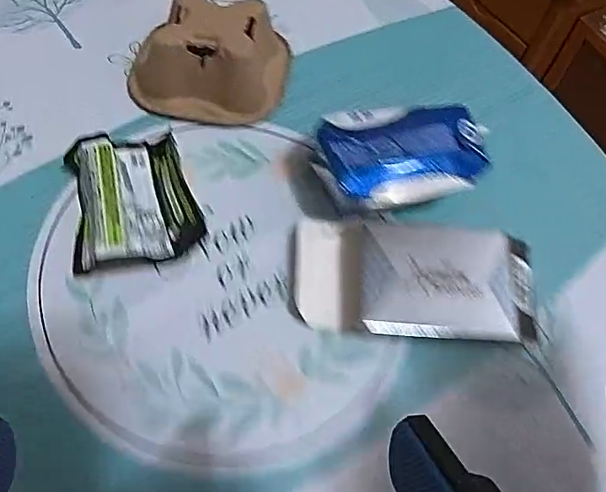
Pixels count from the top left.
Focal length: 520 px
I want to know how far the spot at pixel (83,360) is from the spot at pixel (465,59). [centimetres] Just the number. 34.2
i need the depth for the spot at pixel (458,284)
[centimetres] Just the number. 25.4
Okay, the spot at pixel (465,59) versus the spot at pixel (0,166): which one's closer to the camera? spot at pixel (0,166)
